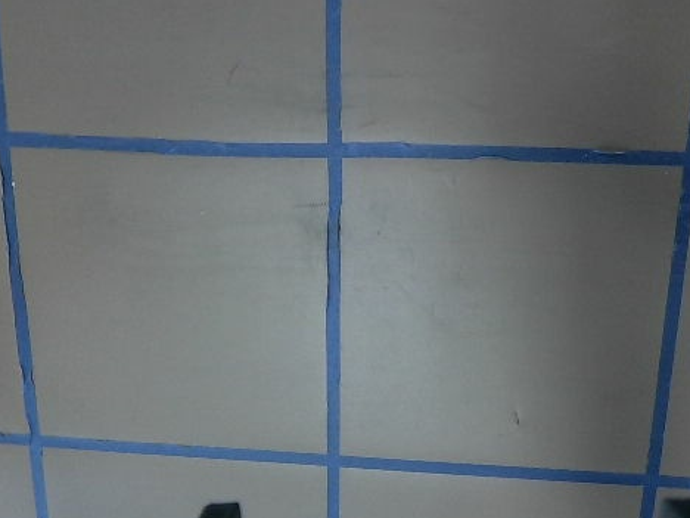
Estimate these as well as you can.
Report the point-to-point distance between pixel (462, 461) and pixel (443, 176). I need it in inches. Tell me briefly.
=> Close to 8.5 in.
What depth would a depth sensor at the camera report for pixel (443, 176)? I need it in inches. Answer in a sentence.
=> I'd say 18.4 in.
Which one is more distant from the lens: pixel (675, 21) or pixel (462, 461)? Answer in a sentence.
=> The more distant is pixel (462, 461).
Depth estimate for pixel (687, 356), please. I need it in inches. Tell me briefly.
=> Estimated at 18.4 in.
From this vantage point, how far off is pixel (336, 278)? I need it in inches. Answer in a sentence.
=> I'd say 19.4 in.
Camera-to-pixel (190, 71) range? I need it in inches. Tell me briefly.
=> Maybe 18.8 in.
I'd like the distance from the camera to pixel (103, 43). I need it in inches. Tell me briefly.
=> Looks like 19.0 in.
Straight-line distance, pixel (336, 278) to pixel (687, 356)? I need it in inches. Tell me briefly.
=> Best guess: 10.1 in.
